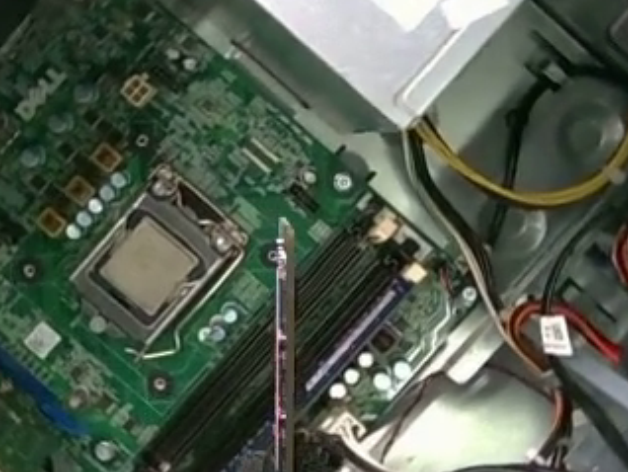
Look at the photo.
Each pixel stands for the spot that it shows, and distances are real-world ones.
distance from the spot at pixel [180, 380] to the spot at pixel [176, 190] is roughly 83 mm
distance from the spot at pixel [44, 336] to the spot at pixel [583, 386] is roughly 216 mm
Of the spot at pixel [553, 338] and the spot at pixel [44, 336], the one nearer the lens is the spot at pixel [553, 338].
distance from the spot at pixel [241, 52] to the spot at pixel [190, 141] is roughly 44 mm
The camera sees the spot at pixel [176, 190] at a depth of 328 mm.
